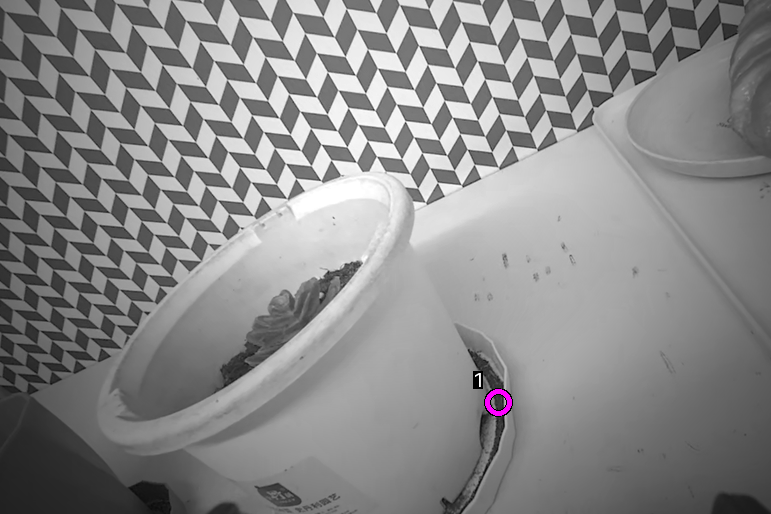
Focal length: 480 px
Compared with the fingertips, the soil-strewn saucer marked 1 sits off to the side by 30 mm right.
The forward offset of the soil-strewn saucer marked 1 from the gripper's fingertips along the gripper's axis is 160 mm.
